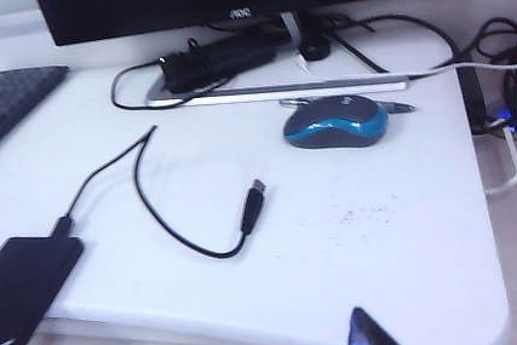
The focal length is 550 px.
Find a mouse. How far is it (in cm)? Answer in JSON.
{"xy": [334, 124], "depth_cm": 50.2}
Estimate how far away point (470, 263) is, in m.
0.37
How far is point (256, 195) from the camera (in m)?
0.47
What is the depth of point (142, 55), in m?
0.83
